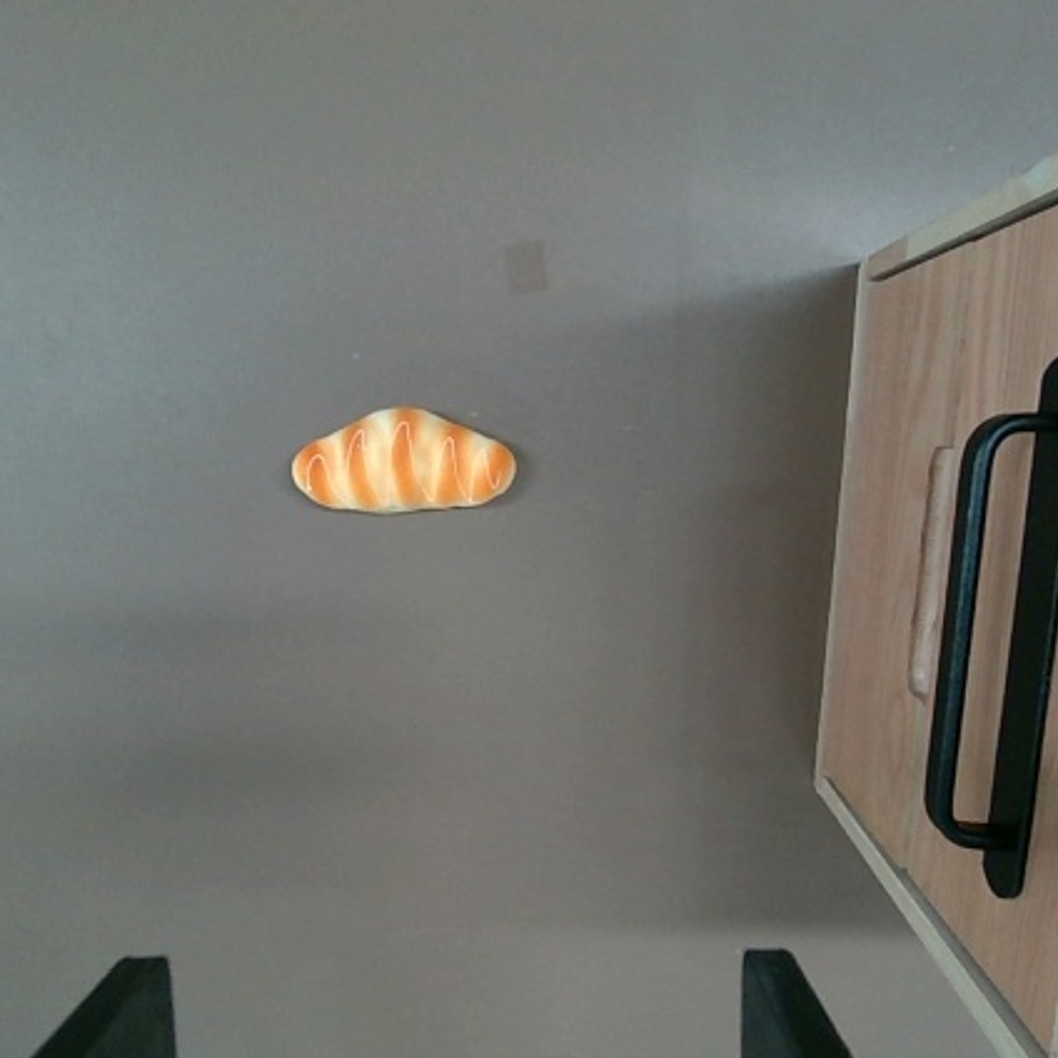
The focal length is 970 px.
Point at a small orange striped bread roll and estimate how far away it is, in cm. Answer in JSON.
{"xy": [402, 460], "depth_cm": 58.1}
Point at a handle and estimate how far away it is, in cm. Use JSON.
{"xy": [1001, 837], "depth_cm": 36.9}
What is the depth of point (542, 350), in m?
0.60
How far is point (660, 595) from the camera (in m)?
0.63
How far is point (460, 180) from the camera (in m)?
0.58
